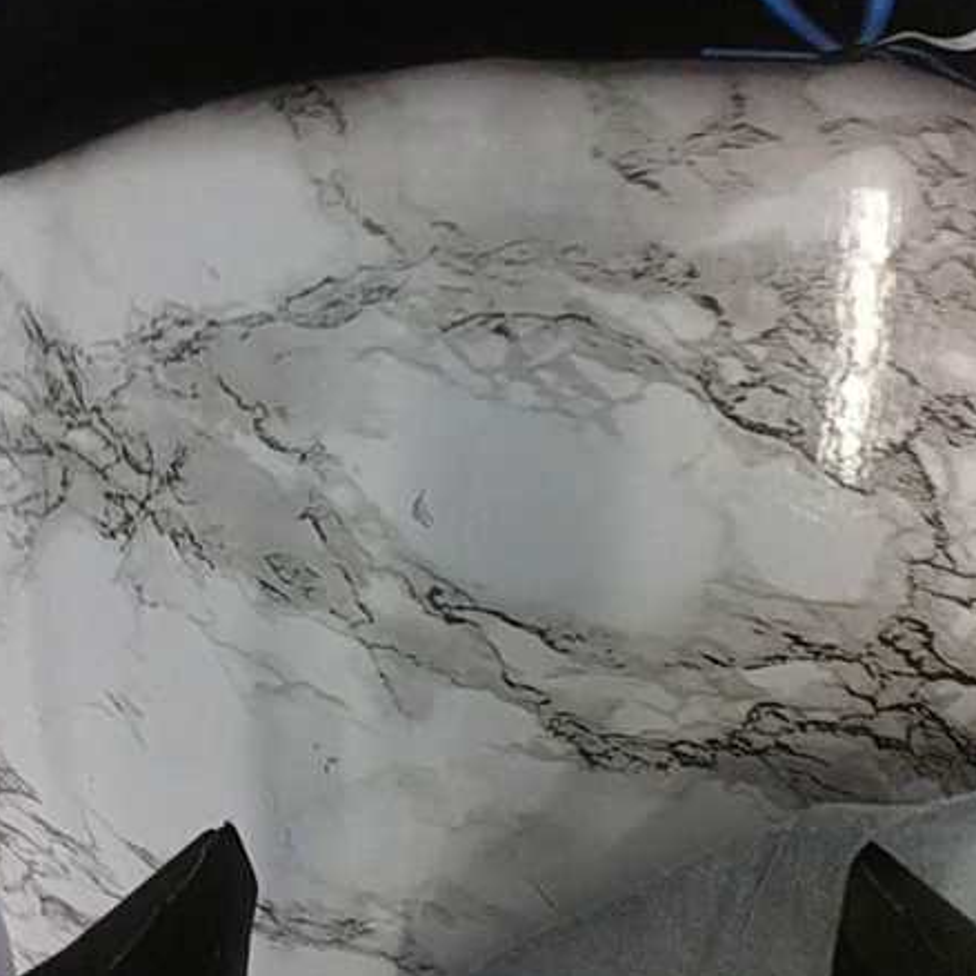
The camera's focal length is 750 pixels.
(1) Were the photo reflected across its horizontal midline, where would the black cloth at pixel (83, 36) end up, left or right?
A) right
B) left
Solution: B) left
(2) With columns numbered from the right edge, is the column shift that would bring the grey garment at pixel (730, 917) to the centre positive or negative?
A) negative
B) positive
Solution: B) positive
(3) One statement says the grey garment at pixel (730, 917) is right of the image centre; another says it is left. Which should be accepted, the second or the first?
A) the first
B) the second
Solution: A) the first
